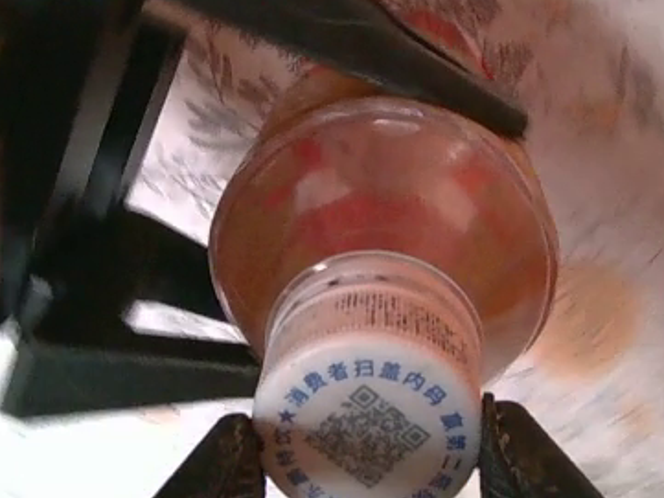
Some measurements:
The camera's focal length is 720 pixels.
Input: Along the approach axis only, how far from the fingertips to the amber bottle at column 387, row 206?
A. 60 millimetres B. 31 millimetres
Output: B. 31 millimetres
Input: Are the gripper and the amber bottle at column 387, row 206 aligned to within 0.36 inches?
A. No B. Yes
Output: A. No
